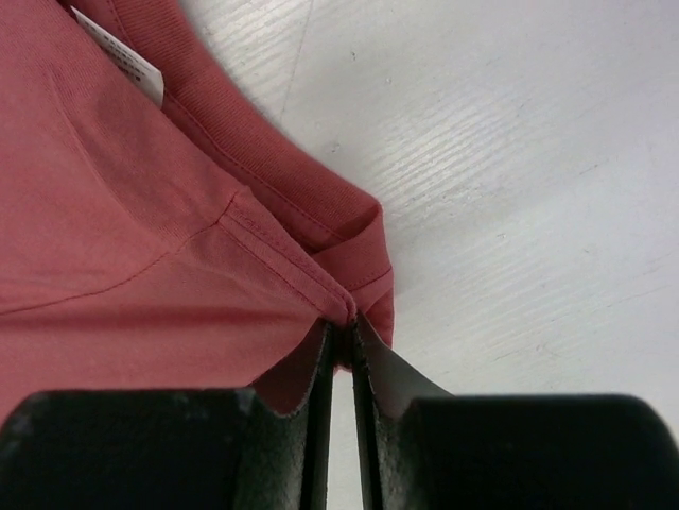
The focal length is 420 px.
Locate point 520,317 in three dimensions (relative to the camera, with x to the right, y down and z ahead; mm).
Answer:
(79, 25, 190)

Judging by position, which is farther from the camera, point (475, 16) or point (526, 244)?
point (526, 244)

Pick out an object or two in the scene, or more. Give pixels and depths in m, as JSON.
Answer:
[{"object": "ribbed collar", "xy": [266, 181], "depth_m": 0.149}, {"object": "white label", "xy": [122, 64], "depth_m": 0.131}]

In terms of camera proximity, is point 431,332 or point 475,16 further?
point 431,332

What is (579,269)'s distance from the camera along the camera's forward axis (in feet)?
0.59

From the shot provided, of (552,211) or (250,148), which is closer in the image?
(250,148)

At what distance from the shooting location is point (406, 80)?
145 mm

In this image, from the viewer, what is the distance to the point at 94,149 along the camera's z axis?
13.8cm

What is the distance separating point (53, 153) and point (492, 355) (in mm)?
196

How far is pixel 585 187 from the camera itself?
164 millimetres

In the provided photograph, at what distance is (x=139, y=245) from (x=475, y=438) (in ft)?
0.49

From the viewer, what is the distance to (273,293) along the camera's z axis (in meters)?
0.15

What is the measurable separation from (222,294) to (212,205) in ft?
0.12

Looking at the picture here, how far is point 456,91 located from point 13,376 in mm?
222

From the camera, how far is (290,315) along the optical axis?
16.0 cm

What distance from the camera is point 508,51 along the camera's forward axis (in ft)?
0.47

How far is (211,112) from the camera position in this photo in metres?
0.14

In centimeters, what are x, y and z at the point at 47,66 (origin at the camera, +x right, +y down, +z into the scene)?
(-9.3, -6.0, 12.7)
